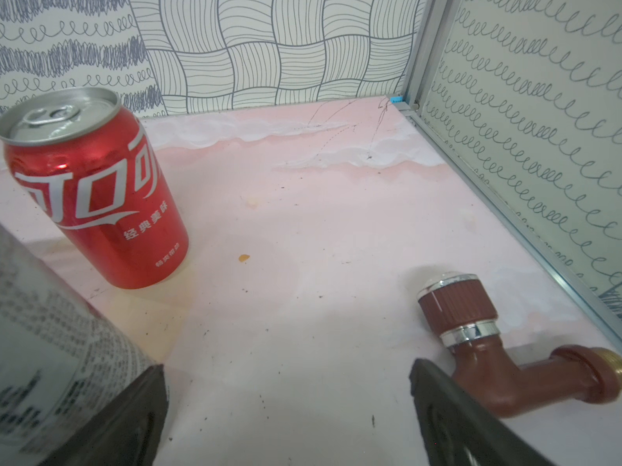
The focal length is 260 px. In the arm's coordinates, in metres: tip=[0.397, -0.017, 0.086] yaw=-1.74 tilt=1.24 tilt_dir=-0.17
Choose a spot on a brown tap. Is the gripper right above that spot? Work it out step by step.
Brown tap: pixel (583, 373)
Going straight down, the gripper lands at: (289, 421)
Offset right in the image: about 0.155 m
Offset up in the image: about 0.016 m
Image right, in the arm's axes = (cos(yaw), sin(yaw)) = (cos(-1.74), sin(-1.74)) = (-0.168, -0.986)
Image up, in the arm's axes = (-sin(yaw), cos(yaw)) = (0.986, -0.168)
Move = offset right * image right + offset up * image up = 0.155 * (-0.168, -0.986) + 0.016 * (0.986, -0.168) = (-0.010, -0.156) m
Target = tip + move = (0.397, -0.017) + (-0.010, -0.156) = (0.387, -0.173) m
Length of the move = sqrt((-0.010)^2 + (-0.156)^2) = 0.156 m
Lined up (within 0.02 m)? 0.156 >= 0.02, so no
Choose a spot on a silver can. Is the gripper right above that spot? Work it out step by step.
Silver can: pixel (22, 361)
Going straight down, the gripper lands at: (289, 421)
Offset right in the image: about -0.065 m
Offset up in the image: about -0.008 m (measured parallel to the ground, though from here the point appears above the landing spot)
Image right, in the arm's axes = (cos(yaw), sin(yaw)) = (cos(-1.74), sin(-1.74)) = (-0.168, -0.986)
Image up, in the arm's axes = (-sin(yaw), cos(yaw)) = (0.986, -0.168)
Move = offset right * image right + offset up * image up = -0.065 * (-0.168, -0.986) + (-0.008) * (0.986, -0.168) = (0.003, 0.065) m
Target = tip + move = (0.397, -0.017) + (0.003, 0.065) = (0.400, 0.048) m
Length of the move = sqrt(0.003^2 + 0.065^2) = 0.065 m
Lined up (within 0.02 m)? 0.065 >= 0.02, so no
